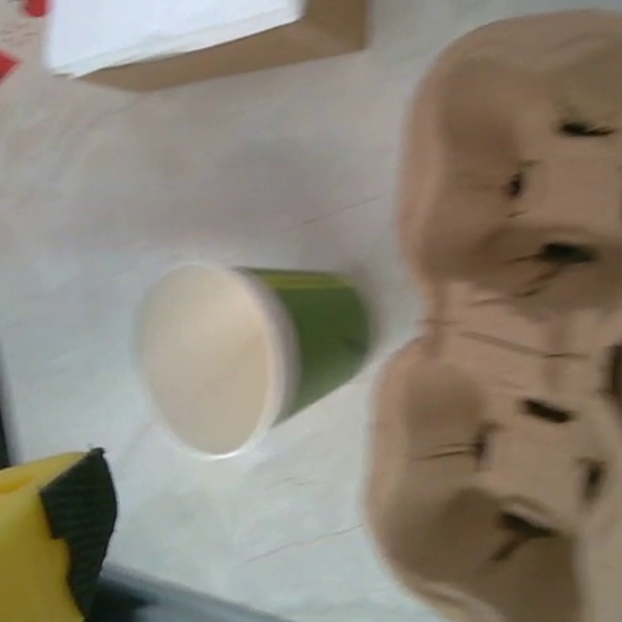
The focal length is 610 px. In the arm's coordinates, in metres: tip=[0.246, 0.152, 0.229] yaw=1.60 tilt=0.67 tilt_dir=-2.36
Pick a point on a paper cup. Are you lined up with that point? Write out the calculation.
Paper cup: at (241, 345)
Where the gripper would land if lowered straight down: (563, 364)
Gap right in the picture ~ -0.147 m
Gap up in the picture ~ -0.004 m
Picture right, in the arm's axes = (cos(yaw), sin(yaw)) = (cos(1.60), sin(1.60)) = (-0.029, 1.000)
Picture up, in the arm's axes = (-sin(yaw), cos(yaw)) = (-1.000, -0.029)
Move = gap right * picture right + gap up * picture up = -0.147 * (-0.029, 1.000) + (-0.004) * (-1.000, -0.029) = (0.008, -0.147) m
New position = tip + move = (0.246, 0.152) + (0.008, -0.147) = (0.254, 0.005) m
Length of the move = sqrt(0.008**2 + (-0.147)**2) = 0.147 m
Lined up (within 0.02 m)? 0.147 >= 0.02, so no
